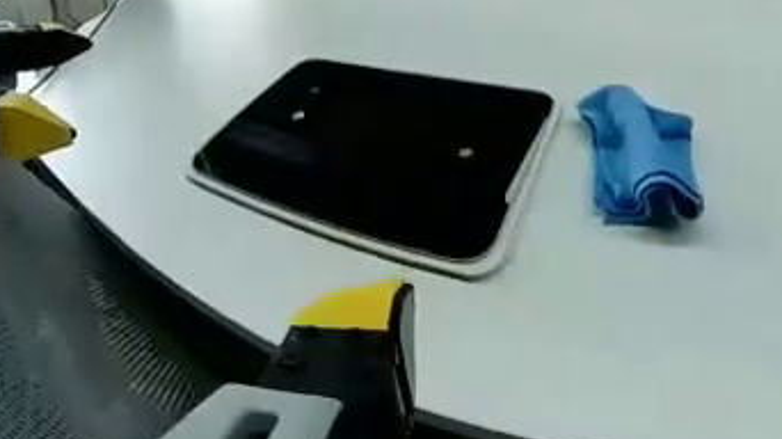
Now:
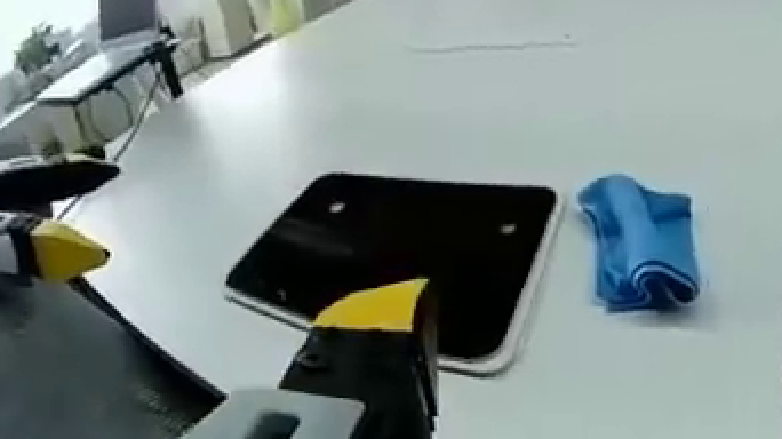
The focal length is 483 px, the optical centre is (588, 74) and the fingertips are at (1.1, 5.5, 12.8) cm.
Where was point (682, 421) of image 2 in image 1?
[681, 346]
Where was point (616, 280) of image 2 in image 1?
[615, 190]
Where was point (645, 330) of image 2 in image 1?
[643, 246]
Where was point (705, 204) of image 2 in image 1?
[703, 131]
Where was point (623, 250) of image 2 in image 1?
[624, 161]
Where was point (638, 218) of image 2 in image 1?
[642, 130]
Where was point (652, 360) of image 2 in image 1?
[649, 279]
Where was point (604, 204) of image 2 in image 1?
[606, 113]
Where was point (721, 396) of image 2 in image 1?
[720, 323]
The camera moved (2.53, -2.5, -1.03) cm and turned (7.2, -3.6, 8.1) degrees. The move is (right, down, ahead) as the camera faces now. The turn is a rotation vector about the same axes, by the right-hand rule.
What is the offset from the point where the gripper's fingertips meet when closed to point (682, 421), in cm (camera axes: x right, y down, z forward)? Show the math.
In image 1: (681, 346)
Lens distortion: significant, but it mostly cancels in the depth
With the camera's turn undone = (681, 346) rotated by (-7.2, 3.6, -8.1) degrees = (768, 418)
Parallax in x = 768 - 682 = 86 px
Pixels from centre = 768 - 588 = 180 px
Depth = (focal length × move right - pixels from centre × move ahead) / parallax = (483 × 2.53 - 180 × (-1.03)) / 86 = (1221.99 - (-185.4)) / 86 = 1407.39 / 86 = 16.4 cm
Right of the camera ≈ 4.0 cm
Down from the camera ≈ 14.9 cm
From the fingertips = (right, down, depth) - fingertips = (4.0, 14.9, 16.4) - (1.1, 5.5, 12.8) = (2.9, 9.4, 3.6) cm
Would closing now pinch that exact spot? no
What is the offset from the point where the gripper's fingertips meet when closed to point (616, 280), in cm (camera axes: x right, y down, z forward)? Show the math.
In image 1: (615, 190)
Lens distortion: small
With the camera's turn undone = (615, 190) rotated by (-7.2, 3.6, -8.1) degrees = (668, 250)
Parallax in x = 668 - 616 = 52 px
Pixels from centre = 668 - 588 = 80 px
Depth = (focal length × move right - pixels from centre × move ahead) / parallax = (483 × 2.53 - 80 × (-1.03)) / 52 = (1221.99 - (-82.4)) / 52 = 1304.39 / 52 = 25.1 cm
Right of the camera ≈ 1.6 cm
Down from the camera ≈ 11.4 cm
From the fingertips = (right, down, depth) - fingertips = (1.6, 11.4, 25.1) - (1.1, 5.5, 12.8) = (0.5, 5.9, 12.3) cm
Would closing now pinch that exact spot? no
